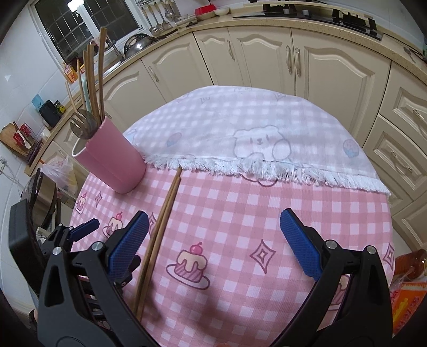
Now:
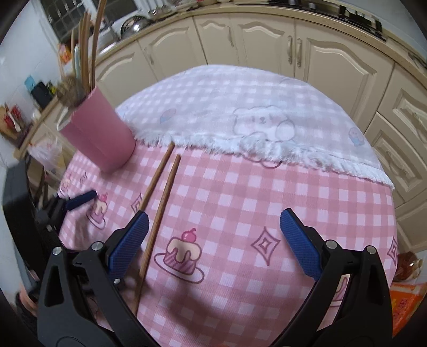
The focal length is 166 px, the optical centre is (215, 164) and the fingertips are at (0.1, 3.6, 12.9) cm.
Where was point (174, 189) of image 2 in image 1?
[183, 208]
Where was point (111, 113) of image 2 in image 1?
[122, 140]
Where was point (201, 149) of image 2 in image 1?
[205, 171]
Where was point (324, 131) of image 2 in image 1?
[319, 147]
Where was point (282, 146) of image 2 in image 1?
[277, 166]
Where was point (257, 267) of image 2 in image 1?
[255, 275]
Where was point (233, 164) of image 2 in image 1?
[233, 184]
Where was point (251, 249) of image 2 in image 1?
[250, 260]
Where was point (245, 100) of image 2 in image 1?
[244, 121]
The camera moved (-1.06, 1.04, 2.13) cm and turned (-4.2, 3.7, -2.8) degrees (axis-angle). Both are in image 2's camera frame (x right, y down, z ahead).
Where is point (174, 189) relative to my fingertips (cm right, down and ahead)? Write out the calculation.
In image 1: (183, 208)
Lens distortion: small
With the camera's turn undone = (183, 208) rotated by (4.2, -3.7, 2.8) degrees = (171, 194)
Disparity in y = 194 - 189 = 5 px, too small to triangulate
Depth ~ 17.6 cm
Right of the camera = (x - centre x) * depth / focal length = (174 - 215) * 17.6 / 166 = -4.3 cm
Down from the camera = (y - centre y) * depth / focal length = (189 - 164) * 17.6 / 166 = 2.7 cm
Offset = (right, down, depth) - fingertips = (-4.3, 2.7, 17.6) - (0.1, 3.6, 12.9) = (-4.4, -0.9, 4.7) cm
Would the fingertips close on that exact spot? no
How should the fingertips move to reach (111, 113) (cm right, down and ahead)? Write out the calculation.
In image 1: (122, 140)
Lens distortion: too large to triangulate
Depth ~ 18.1 cm
Right of the camera ~ -13.8 cm
Down from the camera ~ -6.8 cm
Offset = (right, down, depth) - fingertips = (-13.8, -6.8, 18.1) - (0.1, 3.6, 12.9) = (-13.9, -10.4, 5.2) cm
Would the fingertips close on that exact spot? no
